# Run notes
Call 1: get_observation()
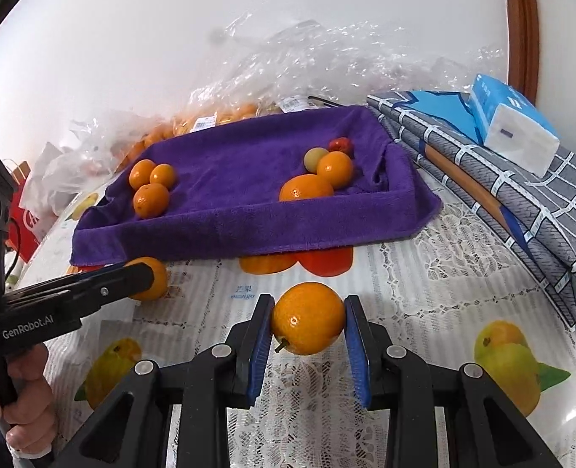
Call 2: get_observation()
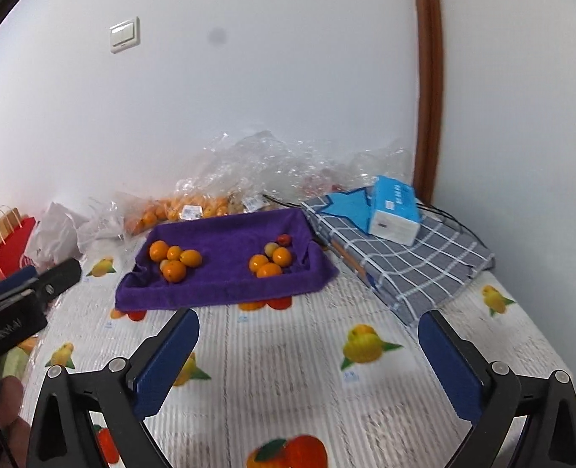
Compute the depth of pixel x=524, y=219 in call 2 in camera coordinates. about 36.5 cm
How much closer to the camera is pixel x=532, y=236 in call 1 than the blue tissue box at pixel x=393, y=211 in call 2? 31.2 cm
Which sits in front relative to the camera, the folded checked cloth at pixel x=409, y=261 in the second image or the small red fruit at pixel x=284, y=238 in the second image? the folded checked cloth
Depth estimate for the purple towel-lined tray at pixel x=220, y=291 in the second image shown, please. about 37.6 cm
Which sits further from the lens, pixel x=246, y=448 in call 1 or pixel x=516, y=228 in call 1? pixel x=516, y=228 in call 1
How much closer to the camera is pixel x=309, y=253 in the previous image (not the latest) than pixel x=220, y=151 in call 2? 44.4 cm
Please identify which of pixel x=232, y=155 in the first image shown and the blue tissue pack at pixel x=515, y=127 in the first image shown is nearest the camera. the blue tissue pack at pixel x=515, y=127 in the first image shown
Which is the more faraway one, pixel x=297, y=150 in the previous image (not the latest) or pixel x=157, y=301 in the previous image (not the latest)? pixel x=297, y=150 in the previous image (not the latest)
